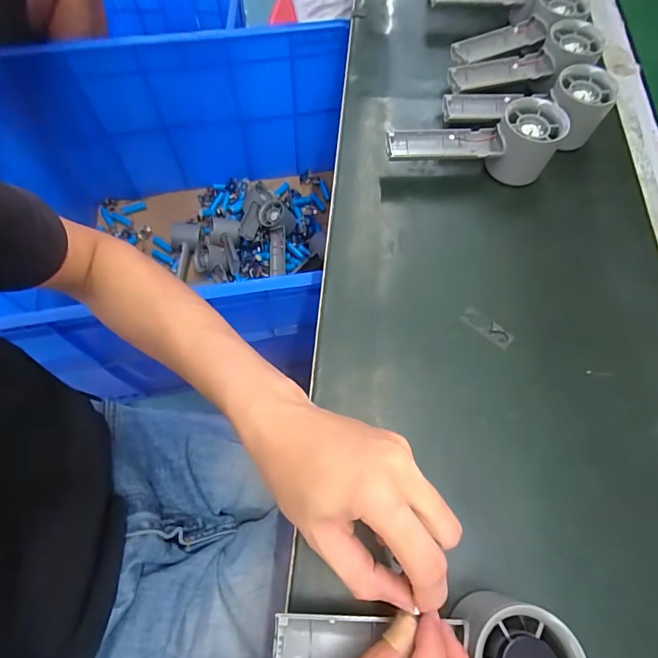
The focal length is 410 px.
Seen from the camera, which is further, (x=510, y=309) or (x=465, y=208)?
(x=465, y=208)

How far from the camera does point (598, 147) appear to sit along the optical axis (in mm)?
438

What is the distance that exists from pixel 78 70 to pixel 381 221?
591 mm

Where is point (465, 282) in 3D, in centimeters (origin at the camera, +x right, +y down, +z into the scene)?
(11.9, -4.1, 36.1)

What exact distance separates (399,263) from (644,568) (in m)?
0.284

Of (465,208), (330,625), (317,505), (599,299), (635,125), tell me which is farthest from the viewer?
(635,125)

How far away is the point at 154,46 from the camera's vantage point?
624 mm

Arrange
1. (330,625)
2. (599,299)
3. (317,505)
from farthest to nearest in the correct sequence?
(599,299) > (330,625) > (317,505)

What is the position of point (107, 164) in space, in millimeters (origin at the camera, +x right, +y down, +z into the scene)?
(-418, -311, 782)

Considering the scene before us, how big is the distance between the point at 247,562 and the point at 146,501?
0.113 m

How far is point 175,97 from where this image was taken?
703 millimetres

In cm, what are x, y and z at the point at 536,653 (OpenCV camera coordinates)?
(10.6, 16.5, 21.2)

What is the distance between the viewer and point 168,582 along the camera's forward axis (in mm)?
373

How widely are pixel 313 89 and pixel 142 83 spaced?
28.6cm

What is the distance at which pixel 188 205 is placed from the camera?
89.4cm

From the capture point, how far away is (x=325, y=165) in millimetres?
895

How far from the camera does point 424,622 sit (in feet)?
0.700

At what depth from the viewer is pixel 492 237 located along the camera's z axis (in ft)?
1.249

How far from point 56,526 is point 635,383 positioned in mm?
479

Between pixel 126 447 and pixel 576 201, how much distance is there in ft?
1.710

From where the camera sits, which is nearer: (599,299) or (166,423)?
(599,299)

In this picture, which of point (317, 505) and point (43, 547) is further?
point (43, 547)

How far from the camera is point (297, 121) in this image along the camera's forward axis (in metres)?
0.805
